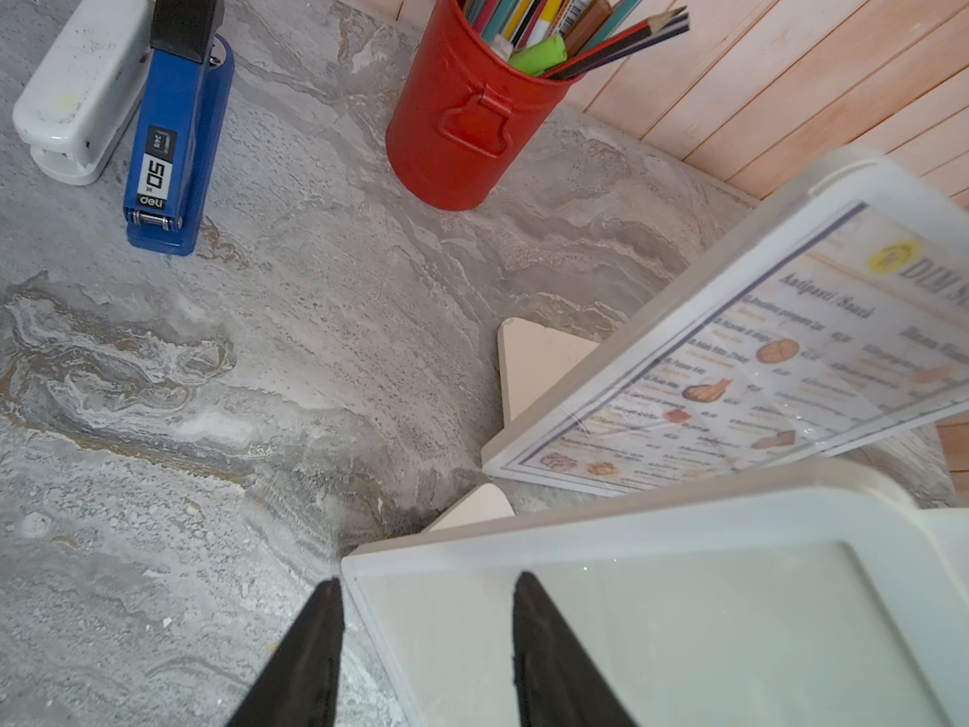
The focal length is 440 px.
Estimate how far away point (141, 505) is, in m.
0.21
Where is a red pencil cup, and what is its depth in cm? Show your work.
Pixel: (470, 111)
Edges: (418, 49), (530, 136)
Apparent span = √((530 − 418)² + (136 − 49)²) = 142 px
Real span ≈ 8.1 cm
Depth = focal length × real span ÷ apparent span = 440 × 8.1 ÷ 142 = 25.1 cm
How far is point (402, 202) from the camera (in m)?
0.31
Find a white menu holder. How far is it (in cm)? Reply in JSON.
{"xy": [769, 595], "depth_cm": 9.0}
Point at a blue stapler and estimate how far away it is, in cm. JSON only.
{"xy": [193, 59], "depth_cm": 22.7}
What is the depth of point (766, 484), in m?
0.09
